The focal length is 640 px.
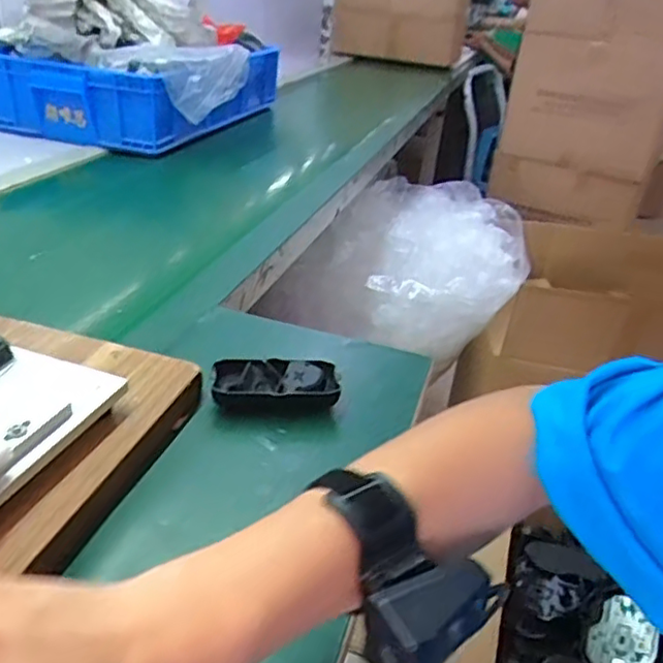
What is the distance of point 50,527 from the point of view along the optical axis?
0.400 m

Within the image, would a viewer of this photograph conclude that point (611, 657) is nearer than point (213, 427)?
No

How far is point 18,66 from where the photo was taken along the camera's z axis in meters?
1.152

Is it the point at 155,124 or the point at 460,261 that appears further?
the point at 460,261

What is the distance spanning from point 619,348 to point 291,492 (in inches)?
44.28

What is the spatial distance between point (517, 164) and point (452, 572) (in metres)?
2.524

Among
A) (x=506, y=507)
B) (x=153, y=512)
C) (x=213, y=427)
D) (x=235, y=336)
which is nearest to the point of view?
(x=506, y=507)

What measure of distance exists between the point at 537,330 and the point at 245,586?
1.182 m

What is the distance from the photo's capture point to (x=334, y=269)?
4.530ft

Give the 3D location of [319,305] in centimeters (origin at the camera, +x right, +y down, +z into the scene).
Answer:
(-2.6, -5.8, 141.9)

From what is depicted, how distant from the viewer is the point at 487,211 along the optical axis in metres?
1.623

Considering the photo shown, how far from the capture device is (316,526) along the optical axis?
0.299 meters

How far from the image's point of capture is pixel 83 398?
461 millimetres

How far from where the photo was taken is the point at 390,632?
26.9 cm

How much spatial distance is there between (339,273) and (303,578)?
3.678ft

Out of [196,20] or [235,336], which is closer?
[235,336]

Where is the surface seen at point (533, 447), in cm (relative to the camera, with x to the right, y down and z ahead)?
(10.9, 6.3, 34.9)

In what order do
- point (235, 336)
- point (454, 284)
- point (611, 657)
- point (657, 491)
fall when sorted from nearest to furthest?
point (657, 491)
point (235, 336)
point (611, 657)
point (454, 284)

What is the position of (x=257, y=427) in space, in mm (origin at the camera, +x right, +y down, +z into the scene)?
(-61, 79, 533)

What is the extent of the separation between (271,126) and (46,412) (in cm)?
138.8

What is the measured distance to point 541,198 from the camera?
8.773ft

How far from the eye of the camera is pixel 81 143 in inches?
47.01

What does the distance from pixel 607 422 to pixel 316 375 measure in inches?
10.70
